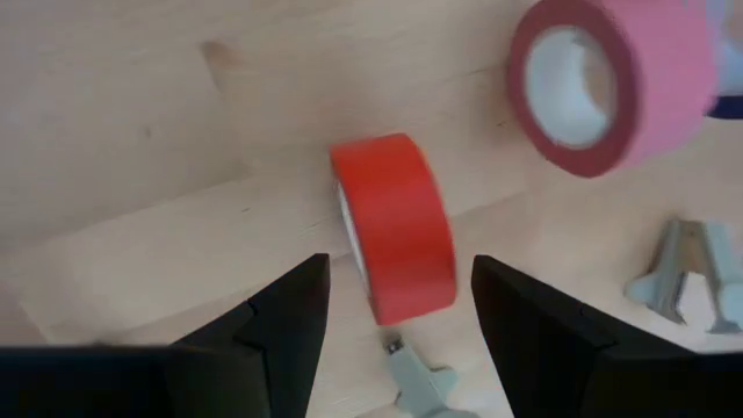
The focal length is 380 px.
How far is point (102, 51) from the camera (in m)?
0.121
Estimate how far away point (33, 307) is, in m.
0.144
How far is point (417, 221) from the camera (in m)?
0.100
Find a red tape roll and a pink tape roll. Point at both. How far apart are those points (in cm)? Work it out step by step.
Red tape roll: at (392, 208), depth ≈ 10.0 cm
Pink tape roll: at (648, 35), depth ≈ 9.6 cm
Difference in the image plane ≈ 7.9 cm
Depth difference = 10.0 - 9.6 = 0.4 cm
Distance = √(difference in the image plane² + depth difference²) = √(7.9² + 0.4²) = 7.9 cm
